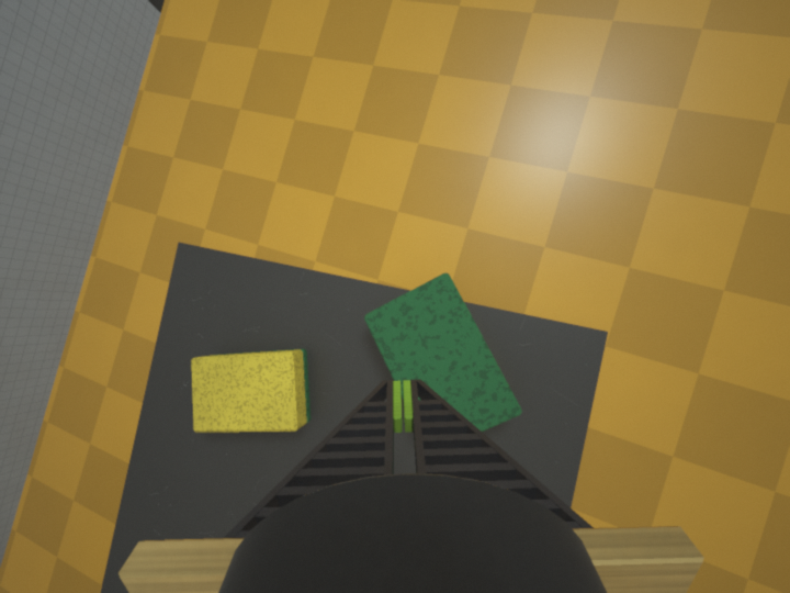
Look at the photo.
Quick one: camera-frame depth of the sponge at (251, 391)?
About 24.7 cm.
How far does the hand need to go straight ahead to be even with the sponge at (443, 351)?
About 9.4 cm.
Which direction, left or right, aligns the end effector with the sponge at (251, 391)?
Left.
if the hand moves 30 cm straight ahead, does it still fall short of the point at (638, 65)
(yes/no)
No.
